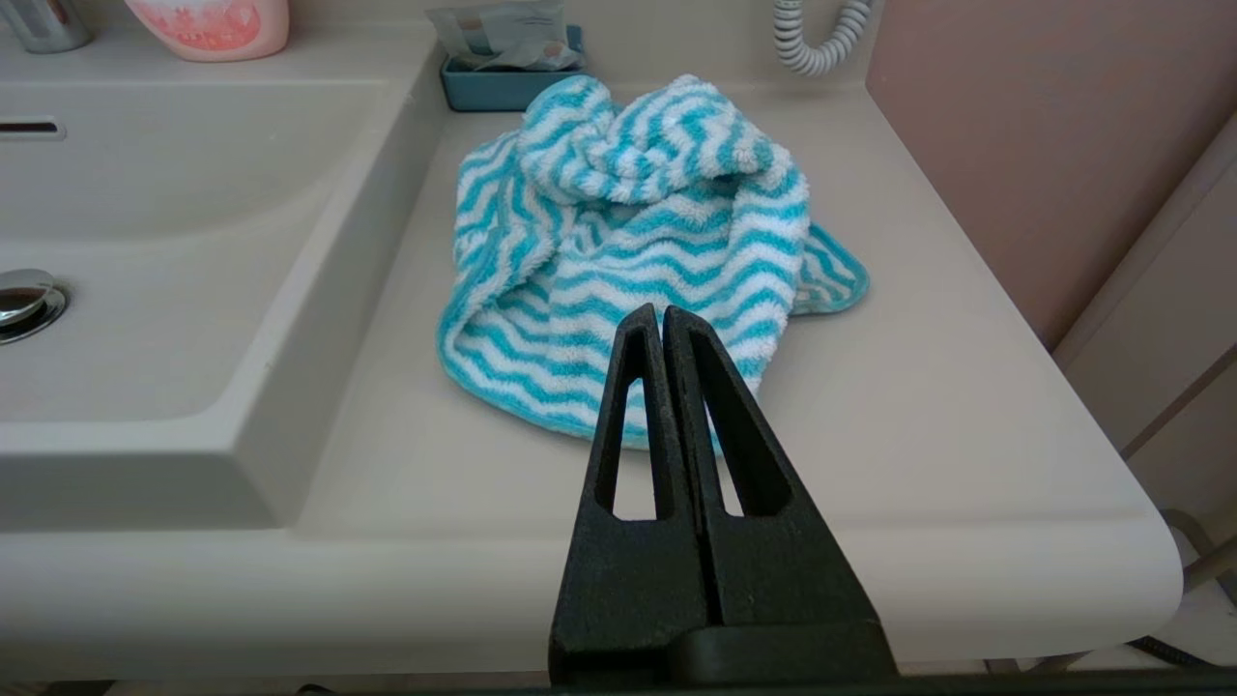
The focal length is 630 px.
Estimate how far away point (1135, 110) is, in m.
0.53
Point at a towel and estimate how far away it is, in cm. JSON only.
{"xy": [637, 243], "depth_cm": 33.1}
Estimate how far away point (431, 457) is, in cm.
28.9
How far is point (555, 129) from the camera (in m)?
0.34
